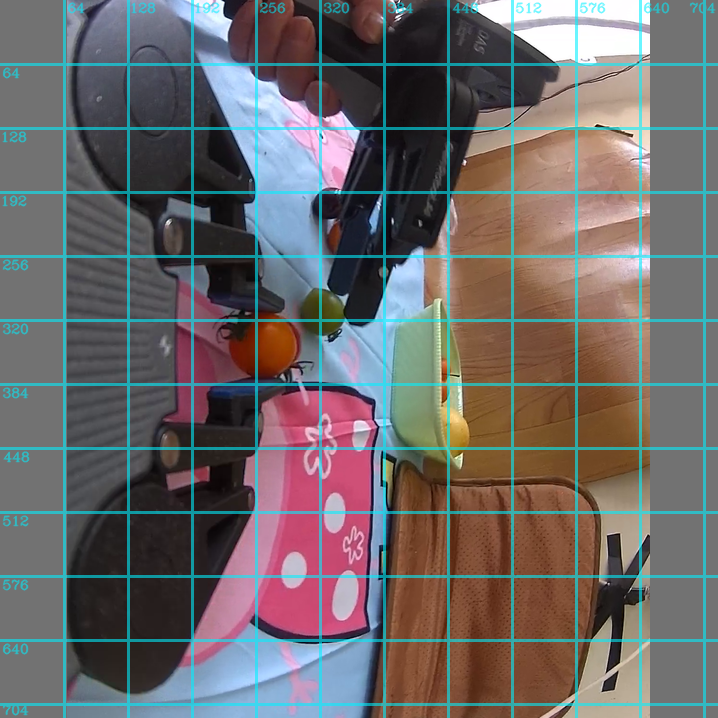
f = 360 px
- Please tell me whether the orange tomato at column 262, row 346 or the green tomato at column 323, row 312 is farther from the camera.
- The green tomato is deeper.
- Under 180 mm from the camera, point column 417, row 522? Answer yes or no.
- no
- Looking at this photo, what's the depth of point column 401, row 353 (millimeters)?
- 378 mm, roughly.
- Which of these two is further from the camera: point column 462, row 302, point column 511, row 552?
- The more distant is point column 462, row 302.
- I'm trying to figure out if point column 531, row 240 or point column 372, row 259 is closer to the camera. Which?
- Point column 372, row 259 is closer.
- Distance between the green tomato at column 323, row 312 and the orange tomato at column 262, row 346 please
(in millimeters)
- Around 97 mm.
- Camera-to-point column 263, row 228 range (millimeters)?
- 210 mm, roughly.
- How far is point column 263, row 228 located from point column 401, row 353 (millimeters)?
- I get 212 mm.
